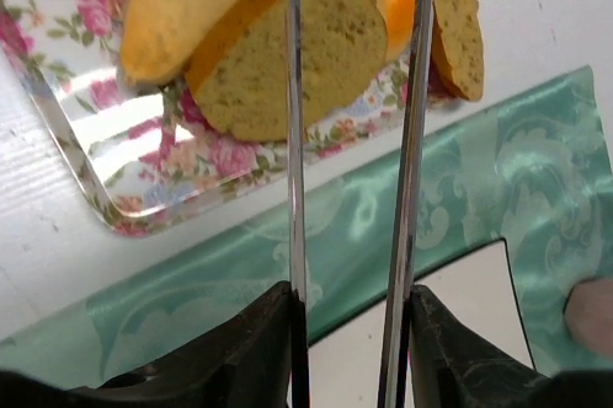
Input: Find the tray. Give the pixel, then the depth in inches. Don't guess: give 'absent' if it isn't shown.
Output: 101,157, 10.7 in
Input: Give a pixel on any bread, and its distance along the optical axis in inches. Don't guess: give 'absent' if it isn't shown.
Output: 458,21, 13.6 in
